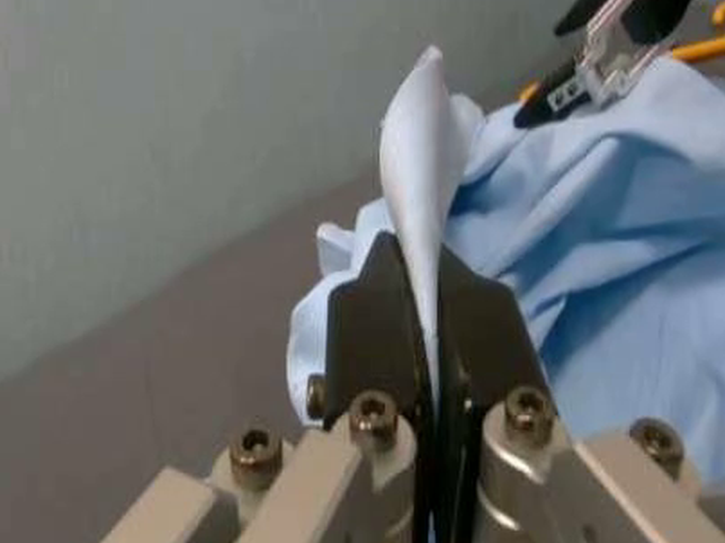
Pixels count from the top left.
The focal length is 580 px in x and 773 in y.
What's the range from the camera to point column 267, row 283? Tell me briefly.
Approximately 53 cm.
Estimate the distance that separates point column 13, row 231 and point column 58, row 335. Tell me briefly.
9 cm
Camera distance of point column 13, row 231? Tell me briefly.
Its depth is about 55 cm.
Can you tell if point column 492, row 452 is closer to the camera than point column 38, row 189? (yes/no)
Yes
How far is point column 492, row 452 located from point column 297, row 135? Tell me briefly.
It comes to 58 cm.
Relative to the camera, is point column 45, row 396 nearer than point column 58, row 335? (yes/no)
Yes
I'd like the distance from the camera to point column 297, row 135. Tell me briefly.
About 64 cm from the camera.
